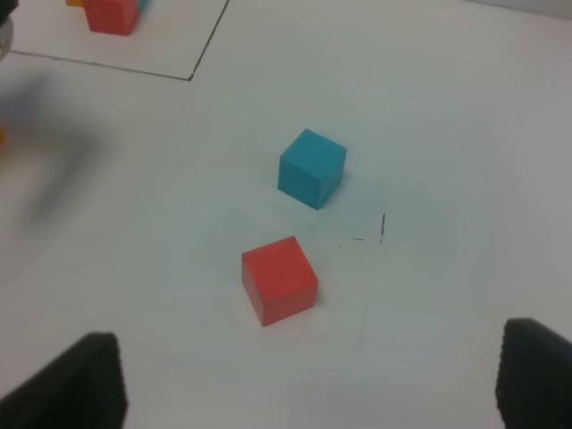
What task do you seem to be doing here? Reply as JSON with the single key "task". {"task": "picking up or arranging coloured cubes on a white surface"}
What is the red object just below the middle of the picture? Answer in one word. Cube
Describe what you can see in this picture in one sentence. A red cube and a teal cube sit on a white surface marked with thin black lines, with another red block partly visible at the top left and dark, blurry shapes at the lower corners.
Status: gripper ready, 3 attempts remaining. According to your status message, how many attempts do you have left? 3 attempts
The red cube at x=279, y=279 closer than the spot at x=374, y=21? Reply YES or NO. YES
